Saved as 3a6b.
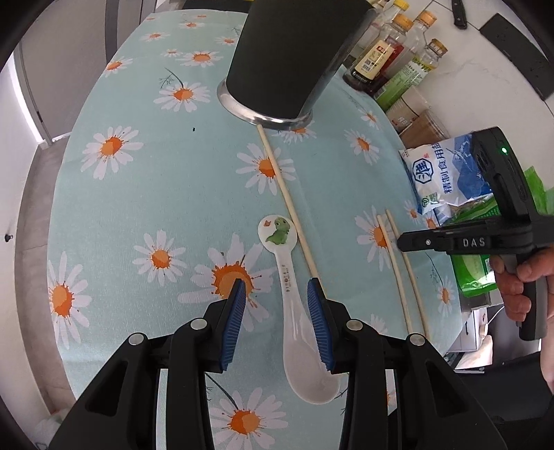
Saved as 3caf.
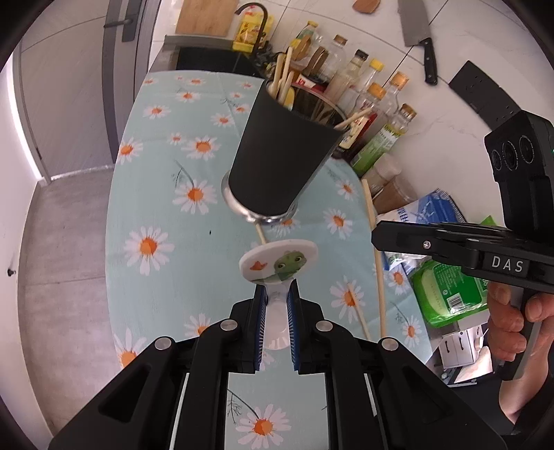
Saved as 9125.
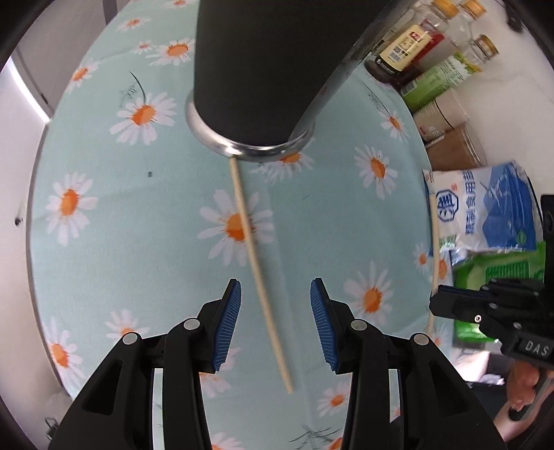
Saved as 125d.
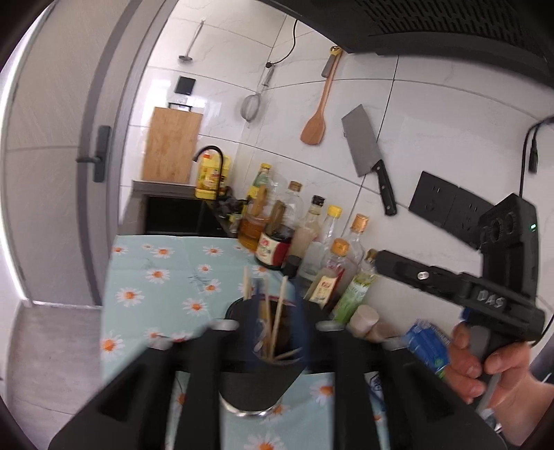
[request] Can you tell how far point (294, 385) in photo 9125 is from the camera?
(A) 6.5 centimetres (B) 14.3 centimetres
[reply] B
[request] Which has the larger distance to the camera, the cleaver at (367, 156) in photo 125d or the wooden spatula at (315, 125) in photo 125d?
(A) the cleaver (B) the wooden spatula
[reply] B
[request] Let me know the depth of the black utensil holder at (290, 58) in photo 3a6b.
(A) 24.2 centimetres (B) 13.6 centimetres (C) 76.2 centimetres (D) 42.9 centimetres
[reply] B
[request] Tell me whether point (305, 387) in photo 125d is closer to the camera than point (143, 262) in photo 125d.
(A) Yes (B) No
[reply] A
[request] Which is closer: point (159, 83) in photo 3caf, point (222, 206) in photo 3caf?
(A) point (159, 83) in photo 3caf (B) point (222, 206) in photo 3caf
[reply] B
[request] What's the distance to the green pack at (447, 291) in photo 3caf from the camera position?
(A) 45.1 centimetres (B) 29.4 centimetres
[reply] B
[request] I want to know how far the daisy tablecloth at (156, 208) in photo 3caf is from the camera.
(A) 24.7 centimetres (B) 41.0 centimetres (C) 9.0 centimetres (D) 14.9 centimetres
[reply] A
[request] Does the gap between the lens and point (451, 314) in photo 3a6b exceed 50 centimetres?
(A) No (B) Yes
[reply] A
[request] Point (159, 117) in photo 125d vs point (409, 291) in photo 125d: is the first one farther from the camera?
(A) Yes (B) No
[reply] A
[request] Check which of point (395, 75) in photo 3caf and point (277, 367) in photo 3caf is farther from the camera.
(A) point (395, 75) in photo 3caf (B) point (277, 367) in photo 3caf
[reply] A
